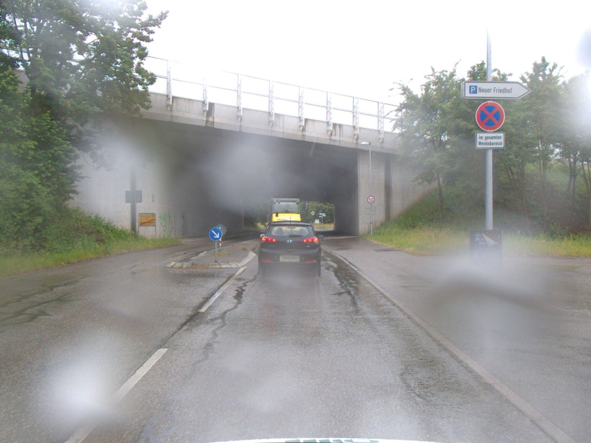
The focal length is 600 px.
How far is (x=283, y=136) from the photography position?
140 feet

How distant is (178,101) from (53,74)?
1538 centimetres

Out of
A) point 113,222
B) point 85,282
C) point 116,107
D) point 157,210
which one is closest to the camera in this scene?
point 85,282

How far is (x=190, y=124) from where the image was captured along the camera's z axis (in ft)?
128

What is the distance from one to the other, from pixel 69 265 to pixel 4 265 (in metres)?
3.82

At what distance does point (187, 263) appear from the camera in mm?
18661

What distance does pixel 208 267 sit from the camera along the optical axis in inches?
735

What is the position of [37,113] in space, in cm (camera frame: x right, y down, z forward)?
(-1173, -469, 2717)

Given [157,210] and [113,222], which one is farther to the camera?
[157,210]

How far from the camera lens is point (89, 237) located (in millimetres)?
30461

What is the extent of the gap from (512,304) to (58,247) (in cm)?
1706

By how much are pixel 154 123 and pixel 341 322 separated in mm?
32359

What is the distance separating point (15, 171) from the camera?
1894cm

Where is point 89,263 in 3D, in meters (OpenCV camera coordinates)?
(-7.11, 1.38, 20.66)

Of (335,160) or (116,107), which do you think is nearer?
(116,107)

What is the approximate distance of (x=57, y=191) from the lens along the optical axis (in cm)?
2186

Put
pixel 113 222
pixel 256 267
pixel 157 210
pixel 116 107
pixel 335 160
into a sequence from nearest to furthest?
1. pixel 256 267
2. pixel 116 107
3. pixel 113 222
4. pixel 157 210
5. pixel 335 160

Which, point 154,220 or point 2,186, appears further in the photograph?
point 154,220

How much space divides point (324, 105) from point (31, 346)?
128 ft

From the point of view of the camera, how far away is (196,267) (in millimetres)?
18741

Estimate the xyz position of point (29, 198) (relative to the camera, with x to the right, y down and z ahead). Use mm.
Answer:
(-8979, -756, 20219)

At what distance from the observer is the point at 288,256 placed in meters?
15.5

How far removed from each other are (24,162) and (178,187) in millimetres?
24878
